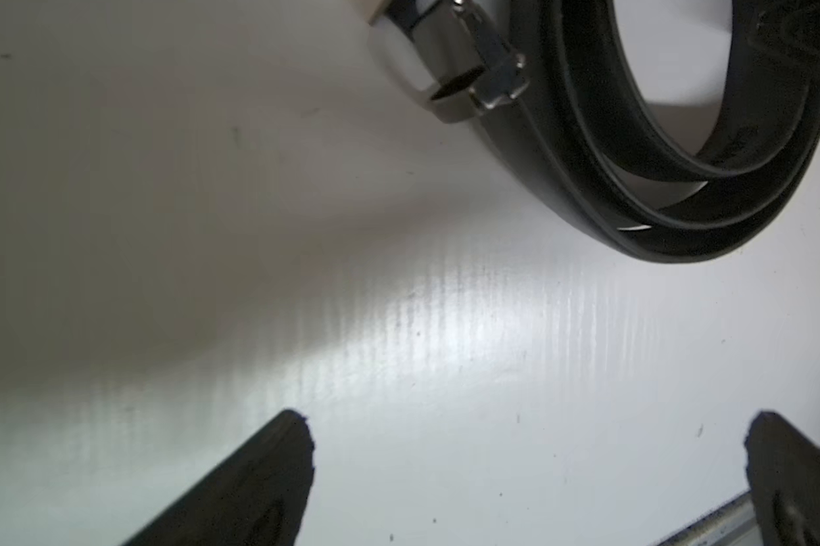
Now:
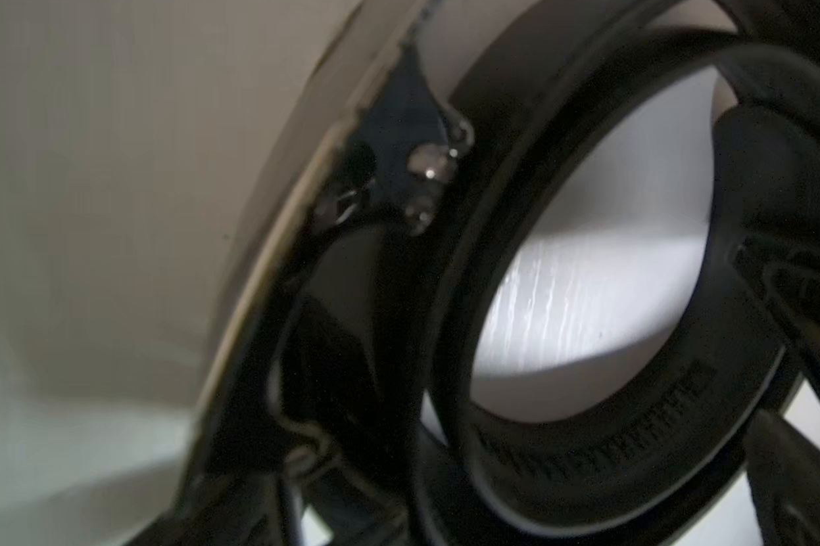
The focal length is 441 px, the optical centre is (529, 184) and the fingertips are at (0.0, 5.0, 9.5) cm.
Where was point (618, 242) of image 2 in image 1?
[665, 22]
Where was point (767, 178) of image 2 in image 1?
out of view
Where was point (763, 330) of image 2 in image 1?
[788, 77]
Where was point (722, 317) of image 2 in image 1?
[753, 84]
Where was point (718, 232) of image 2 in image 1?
[741, 32]
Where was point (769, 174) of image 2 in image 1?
out of view
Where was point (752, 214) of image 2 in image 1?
out of view
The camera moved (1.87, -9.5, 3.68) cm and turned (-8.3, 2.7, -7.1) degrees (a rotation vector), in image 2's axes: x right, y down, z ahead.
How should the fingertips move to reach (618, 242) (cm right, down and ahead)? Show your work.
In image 1: (665, 22)
Lens distortion: small
Without the rotation = (665, 22) rotated by (8.3, -2.7, 7.1) degrees = (674, -34)
Shift in y = -34 - 242 = -276 px
Pixels from centre = -34 - 184 = -218 px
Depth = (focal length * move down - pixels from centre * move ahead) / shift = (441 * (-9.5) - (-218) * 3.68) / (-276) = (-4189.5 - (-802.24)) / (-276) = -3387.26 / (-276) = 12.3 cm
Right of the camera = (x - centre x) * depth / focal length = (618 - 529) * 12.3 / 441 = 2.5 cm
Down from the camera = (y - centre y) * depth / focal length = (242 - 184) * 12.3 / 441 = 1.6 cm
Offset = (right, down, depth) - fingertips = (2.5, 1.6, 12.3) - (0.0, 5.0, 9.5) = (2.5, -3.4, 2.8) cm
Is that point where the fingertips would close? no
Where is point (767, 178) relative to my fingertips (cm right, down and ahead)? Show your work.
In image 1: out of view, so can't triangulate
Depth by eye ~ 13.7 cm
Right of the camera = (x - centre x) * depth / focal length = (767 - 529) * 13.7 / 441 = 7.4 cm
Down from the camera = (y - centre y) * depth / focal length = (178 - 184) * 13.7 / 441 = -0.2 cm
Offset = (right, down, depth) - fingertips = (7.4, -0.2, 13.7) - (0.0, 5.0, 9.5) = (7.4, -5.2, 4.2) cm
Is that point where the fingertips would close? no
